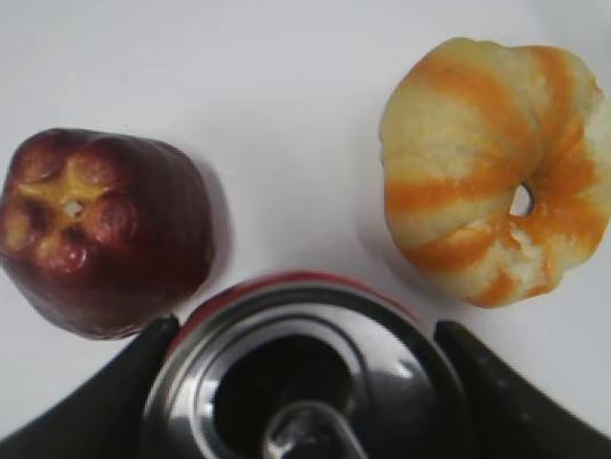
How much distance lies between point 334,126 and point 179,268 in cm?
9.9

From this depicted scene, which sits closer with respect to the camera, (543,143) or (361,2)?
(543,143)

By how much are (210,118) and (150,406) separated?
167mm

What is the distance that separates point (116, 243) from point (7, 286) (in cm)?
9.9

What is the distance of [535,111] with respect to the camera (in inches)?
7.64

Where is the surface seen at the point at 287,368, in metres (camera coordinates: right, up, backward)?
(-0.003, -0.022, -0.090)

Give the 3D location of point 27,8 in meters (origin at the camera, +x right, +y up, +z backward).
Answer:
(-0.118, 0.094, -0.234)

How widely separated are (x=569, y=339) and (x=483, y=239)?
0.08m

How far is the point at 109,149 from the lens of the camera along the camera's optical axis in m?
0.16

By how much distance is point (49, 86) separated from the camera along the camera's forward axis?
0.23 m

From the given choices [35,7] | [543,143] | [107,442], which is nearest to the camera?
[107,442]

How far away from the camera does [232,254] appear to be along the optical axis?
0.23 meters

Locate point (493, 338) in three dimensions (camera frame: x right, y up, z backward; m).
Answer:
(0.079, -0.046, -0.238)

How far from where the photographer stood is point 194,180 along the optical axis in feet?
0.67

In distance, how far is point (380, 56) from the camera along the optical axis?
24.5cm

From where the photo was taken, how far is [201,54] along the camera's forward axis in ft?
0.78

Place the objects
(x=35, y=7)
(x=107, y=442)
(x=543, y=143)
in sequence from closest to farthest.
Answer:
1. (x=107, y=442)
2. (x=543, y=143)
3. (x=35, y=7)

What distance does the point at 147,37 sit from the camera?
0.778 ft

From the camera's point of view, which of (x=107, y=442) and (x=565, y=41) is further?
(x=565, y=41)

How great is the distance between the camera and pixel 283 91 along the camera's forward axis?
0.789ft

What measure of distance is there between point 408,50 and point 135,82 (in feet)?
0.39

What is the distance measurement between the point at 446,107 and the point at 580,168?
0.226 feet

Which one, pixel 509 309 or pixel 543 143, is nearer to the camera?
pixel 543 143
